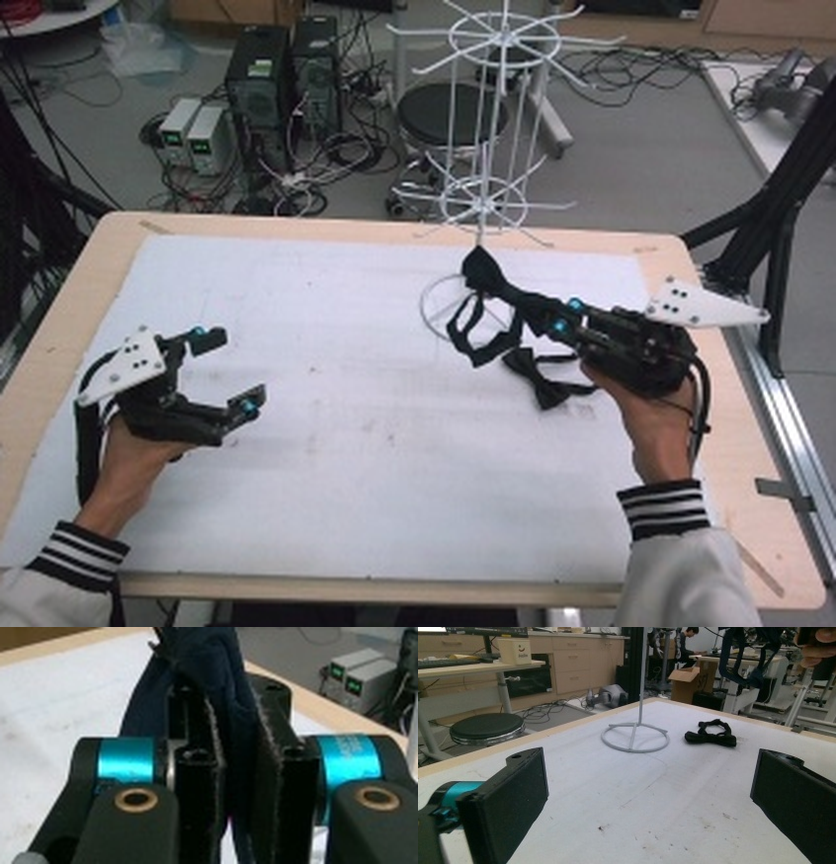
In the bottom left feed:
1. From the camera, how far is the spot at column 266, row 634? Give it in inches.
~101.0 inches
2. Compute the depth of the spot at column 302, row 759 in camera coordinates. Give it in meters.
~0.080 meters
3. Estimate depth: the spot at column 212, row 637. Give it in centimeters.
~9.6 centimeters
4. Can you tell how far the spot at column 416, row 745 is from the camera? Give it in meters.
~0.280 meters
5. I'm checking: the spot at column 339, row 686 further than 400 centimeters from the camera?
no
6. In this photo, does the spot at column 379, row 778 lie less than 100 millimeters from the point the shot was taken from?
yes
